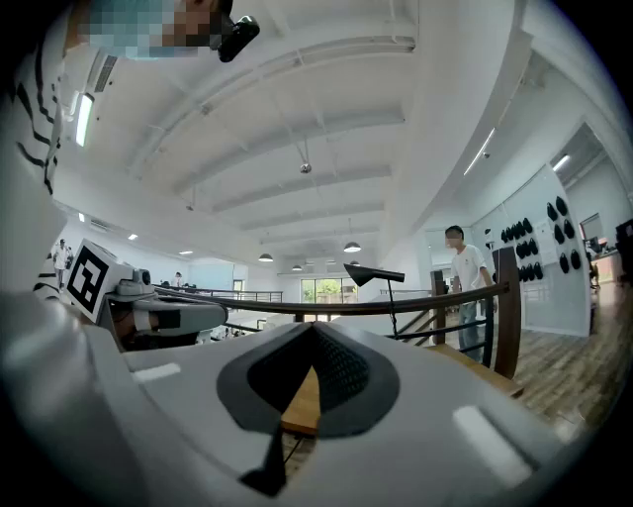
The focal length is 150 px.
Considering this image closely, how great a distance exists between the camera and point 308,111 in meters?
1.990

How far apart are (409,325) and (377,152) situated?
11.192ft

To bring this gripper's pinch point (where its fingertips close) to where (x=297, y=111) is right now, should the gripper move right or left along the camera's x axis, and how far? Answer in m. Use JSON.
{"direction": "left", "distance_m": 0.248}

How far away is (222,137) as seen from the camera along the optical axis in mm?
2296

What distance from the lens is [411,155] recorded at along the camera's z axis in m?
2.000

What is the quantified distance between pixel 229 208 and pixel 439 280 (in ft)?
19.253

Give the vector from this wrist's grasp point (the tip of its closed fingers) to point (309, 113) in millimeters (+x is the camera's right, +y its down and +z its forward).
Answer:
(-49, -2347, 1919)

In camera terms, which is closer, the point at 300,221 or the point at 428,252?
the point at 428,252

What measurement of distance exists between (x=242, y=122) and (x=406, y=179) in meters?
3.254

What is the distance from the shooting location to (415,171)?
1993mm

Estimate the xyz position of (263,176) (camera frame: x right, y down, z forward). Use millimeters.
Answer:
(-1289, -1902, 3632)

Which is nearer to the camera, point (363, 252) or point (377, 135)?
point (377, 135)

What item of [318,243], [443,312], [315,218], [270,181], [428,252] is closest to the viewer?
[443,312]

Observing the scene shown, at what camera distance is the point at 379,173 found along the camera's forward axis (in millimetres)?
3349

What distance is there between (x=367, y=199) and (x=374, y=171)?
122.4 centimetres

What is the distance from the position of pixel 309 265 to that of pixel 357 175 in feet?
15.082

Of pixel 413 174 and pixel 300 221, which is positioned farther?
pixel 300 221

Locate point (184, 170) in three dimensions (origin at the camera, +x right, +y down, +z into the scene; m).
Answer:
(-3.301, -2.011, 2.896)

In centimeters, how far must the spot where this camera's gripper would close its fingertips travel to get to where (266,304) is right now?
116.4

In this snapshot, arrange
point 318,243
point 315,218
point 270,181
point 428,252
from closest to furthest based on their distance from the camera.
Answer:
point 428,252 → point 270,181 → point 315,218 → point 318,243

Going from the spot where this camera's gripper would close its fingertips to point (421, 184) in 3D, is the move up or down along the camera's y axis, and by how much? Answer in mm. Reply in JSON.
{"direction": "up", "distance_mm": 1028}

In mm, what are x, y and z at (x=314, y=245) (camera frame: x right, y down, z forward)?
(72, -168, 6822)

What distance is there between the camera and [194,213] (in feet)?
15.762

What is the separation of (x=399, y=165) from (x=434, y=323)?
10.326 ft

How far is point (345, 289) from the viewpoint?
22.040ft

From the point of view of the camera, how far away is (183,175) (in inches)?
119.76

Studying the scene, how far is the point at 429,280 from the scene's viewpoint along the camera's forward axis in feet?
9.136
